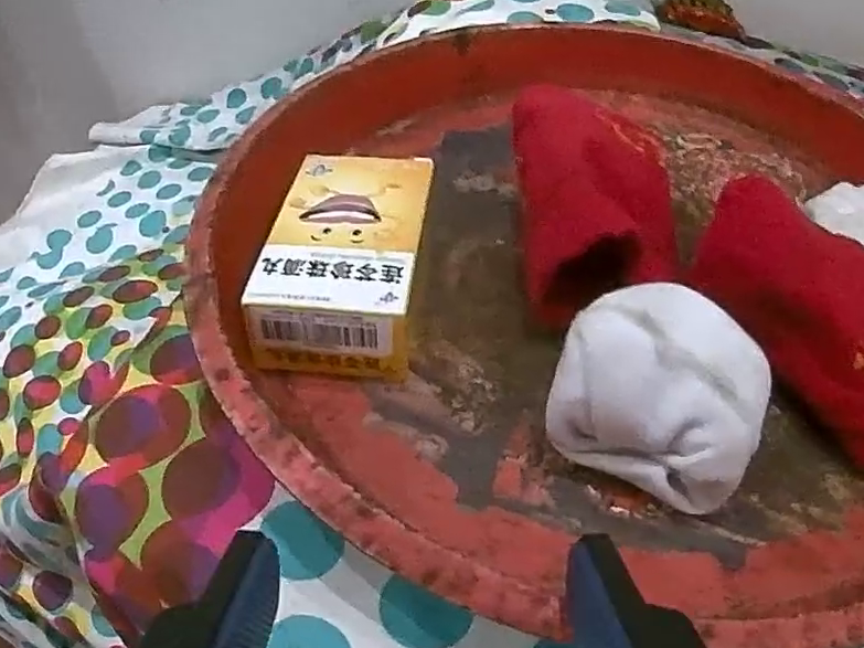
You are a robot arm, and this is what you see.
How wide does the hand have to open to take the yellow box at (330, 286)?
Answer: roughly 50 mm
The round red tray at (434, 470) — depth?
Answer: roughly 193 mm
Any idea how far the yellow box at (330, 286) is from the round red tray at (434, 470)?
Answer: roughly 63 mm
